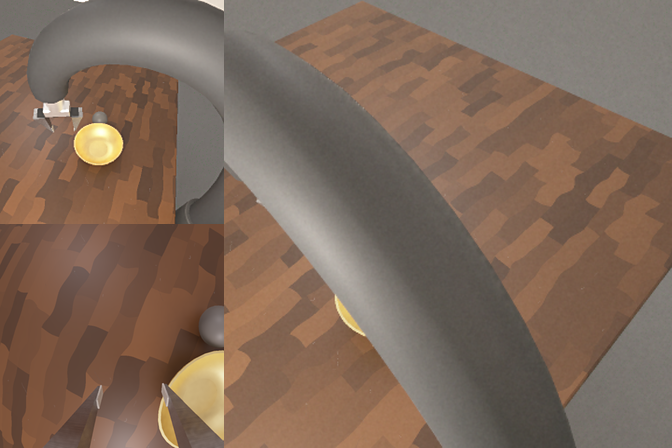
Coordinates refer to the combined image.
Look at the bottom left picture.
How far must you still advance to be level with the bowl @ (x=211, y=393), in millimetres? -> approx. 42 millimetres
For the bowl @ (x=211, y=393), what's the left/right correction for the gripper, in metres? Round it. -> right 0.13 metres
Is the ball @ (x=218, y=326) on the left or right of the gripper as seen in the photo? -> right
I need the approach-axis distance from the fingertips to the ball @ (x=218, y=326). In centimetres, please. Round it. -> approx. 2 centimetres
